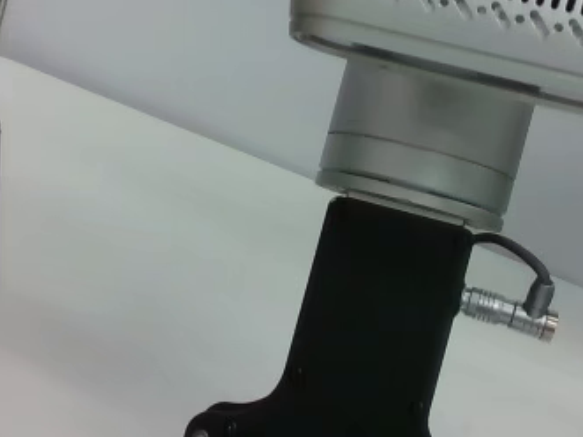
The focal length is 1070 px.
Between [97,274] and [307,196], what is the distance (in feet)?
0.92

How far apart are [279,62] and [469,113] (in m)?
0.60

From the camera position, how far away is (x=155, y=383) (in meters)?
0.49

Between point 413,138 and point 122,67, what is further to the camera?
point 122,67

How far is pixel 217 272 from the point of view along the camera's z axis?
632 mm

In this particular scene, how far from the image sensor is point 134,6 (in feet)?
2.88

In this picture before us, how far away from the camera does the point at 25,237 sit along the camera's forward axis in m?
0.58

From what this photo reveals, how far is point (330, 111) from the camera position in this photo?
2.844 ft

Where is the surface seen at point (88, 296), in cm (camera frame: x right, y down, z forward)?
(-10.3, 4.0, 54.3)

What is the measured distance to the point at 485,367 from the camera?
64.2cm

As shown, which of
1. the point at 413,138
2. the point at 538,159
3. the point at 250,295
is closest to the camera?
the point at 413,138

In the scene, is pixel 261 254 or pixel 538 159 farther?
pixel 538 159

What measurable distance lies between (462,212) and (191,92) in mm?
625

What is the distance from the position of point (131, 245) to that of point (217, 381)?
0.456 feet

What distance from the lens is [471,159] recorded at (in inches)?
11.07

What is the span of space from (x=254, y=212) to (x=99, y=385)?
294 millimetres

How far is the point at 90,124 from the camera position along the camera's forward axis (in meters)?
0.81

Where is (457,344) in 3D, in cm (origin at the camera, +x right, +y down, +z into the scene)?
(10.0, 7.6, 65.8)

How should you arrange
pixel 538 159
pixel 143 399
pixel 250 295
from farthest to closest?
pixel 538 159 → pixel 250 295 → pixel 143 399

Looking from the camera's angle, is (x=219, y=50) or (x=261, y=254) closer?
(x=261, y=254)

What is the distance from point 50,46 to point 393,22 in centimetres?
70.5

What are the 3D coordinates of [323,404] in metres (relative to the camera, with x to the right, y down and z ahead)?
(0.009, 0.052, 0.299)

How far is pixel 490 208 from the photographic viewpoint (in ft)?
0.94
